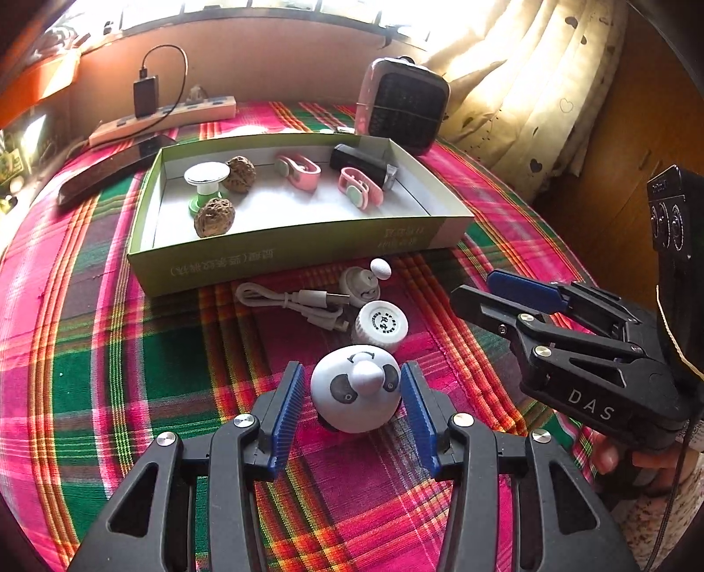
The small heater seen at (402, 105) nearer to the lens than the panda toy seen at (356, 392)? (Y/N)
=> N
Which is the more distant of the power strip seen at (167, 119) and the green-and-white spool seen at (206, 184)? Answer in a sentence.
=> Of the power strip seen at (167, 119) and the green-and-white spool seen at (206, 184), the one sitting further away is the power strip.
Distance of the small white jar seen at (382, 325) from the lens, in inches? Answer in a sentence.
=> In camera coordinates, the small white jar seen at (382, 325) has a depth of 5.3in.
Give me the depth of the green box seen at (286, 257). In inches, please. Tell me briefly.
=> The green box seen at (286, 257) sits 6.0in from the camera.
Are the camera and pixel (361, 137) more than 20in apart? (Y/N)
=> N
What's the distance from my viewpoint to pixel (493, 165), in inches? Tell me briefly.
=> Pixel (493, 165) sits 25.6in from the camera.
Checking: how far is pixel (206, 194) from my camera right now, in inches? Tell me briefly.
=> Pixel (206, 194) appears at a camera distance of 6.5in.
Pixel (213, 407) is how far from the camera, in inches? Answer in a sentence.
=> Judging by eye, pixel (213, 407) is 4.2in from the camera.
